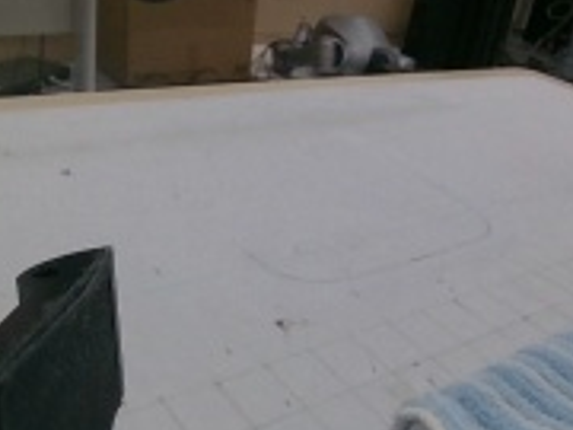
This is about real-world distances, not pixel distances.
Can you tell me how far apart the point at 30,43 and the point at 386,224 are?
2279 mm

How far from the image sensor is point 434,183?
0.410m

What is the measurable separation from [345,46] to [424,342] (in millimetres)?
2423

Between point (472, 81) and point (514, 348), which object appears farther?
point (472, 81)

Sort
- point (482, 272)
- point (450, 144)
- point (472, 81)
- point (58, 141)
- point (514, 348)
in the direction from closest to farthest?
1. point (514, 348)
2. point (482, 272)
3. point (58, 141)
4. point (450, 144)
5. point (472, 81)

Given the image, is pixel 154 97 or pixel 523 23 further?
pixel 523 23

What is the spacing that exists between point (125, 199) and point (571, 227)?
0.241 meters

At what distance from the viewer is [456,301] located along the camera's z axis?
295 mm

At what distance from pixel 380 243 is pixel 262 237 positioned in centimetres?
5.7

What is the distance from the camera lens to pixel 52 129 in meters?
0.403

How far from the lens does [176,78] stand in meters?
2.559

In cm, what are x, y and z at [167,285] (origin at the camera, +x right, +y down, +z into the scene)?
(-4.7, 2.8, 27.5)

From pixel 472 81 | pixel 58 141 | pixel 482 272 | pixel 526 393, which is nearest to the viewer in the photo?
pixel 526 393

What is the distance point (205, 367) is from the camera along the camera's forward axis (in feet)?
0.765

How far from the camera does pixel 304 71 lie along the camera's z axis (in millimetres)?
2684

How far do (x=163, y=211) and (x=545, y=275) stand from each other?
0.185 meters

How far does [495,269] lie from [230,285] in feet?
0.425

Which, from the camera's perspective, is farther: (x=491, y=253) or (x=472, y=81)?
(x=472, y=81)

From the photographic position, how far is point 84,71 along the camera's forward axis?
6.674 feet

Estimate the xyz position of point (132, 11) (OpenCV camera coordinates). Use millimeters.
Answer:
(-511, -673, 2344)

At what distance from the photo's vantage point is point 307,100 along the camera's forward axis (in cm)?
52.2

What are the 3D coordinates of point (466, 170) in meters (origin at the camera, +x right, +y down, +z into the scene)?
(0.114, -0.028, 0.439)

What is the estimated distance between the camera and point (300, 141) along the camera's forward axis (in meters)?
0.439
